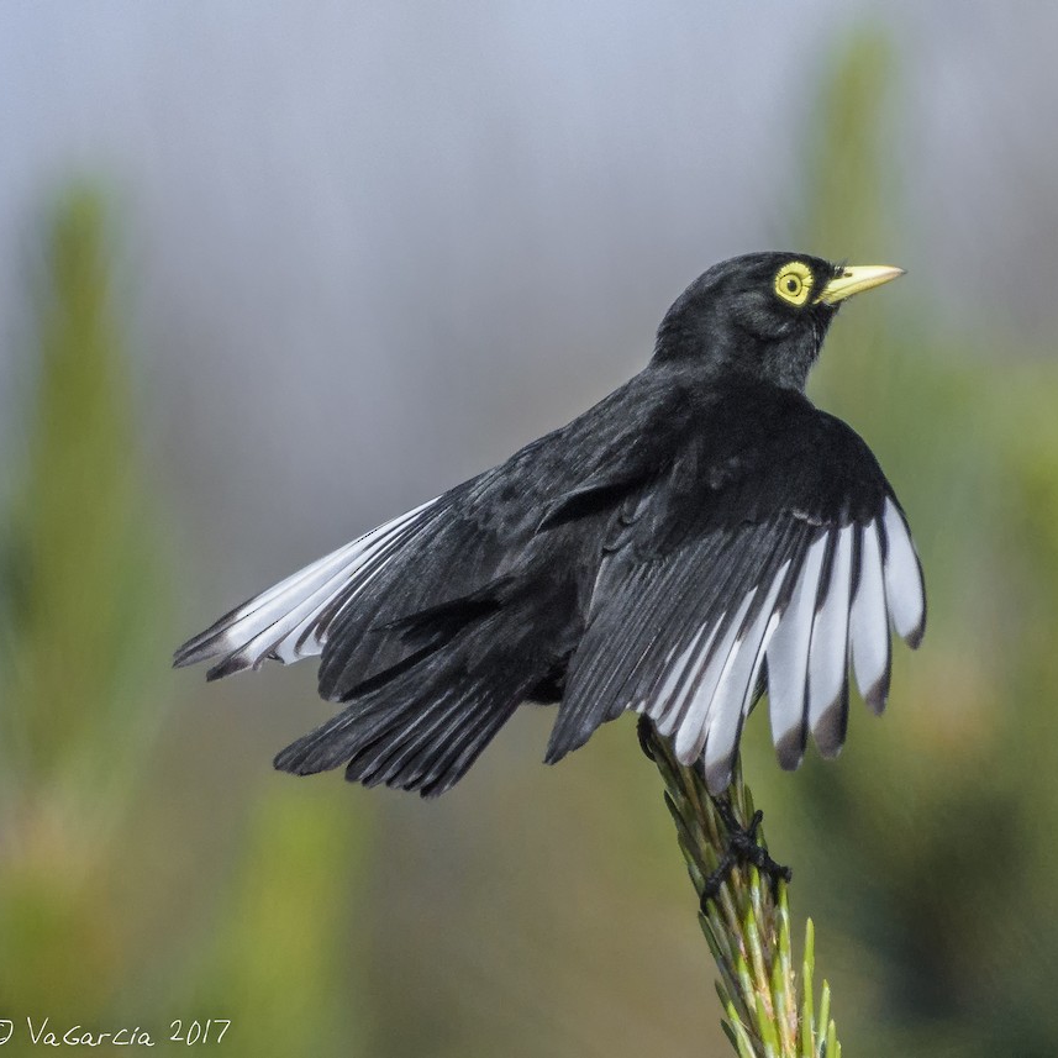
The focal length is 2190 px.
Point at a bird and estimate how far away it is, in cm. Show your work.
Position in the image: (617, 567)
Endpoints: (274, 762), (873, 453)
Size in the image = sqrt((873 - 274)**2 + (762 - 453)**2) = 674 px
Physical size ~ 11.3 cm
Depth = focal length * physical size / size in the image = 2190 * 11.3 / 674 = 36.7 cm
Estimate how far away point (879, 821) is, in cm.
41.6
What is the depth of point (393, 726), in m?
0.343
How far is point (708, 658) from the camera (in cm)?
34.0
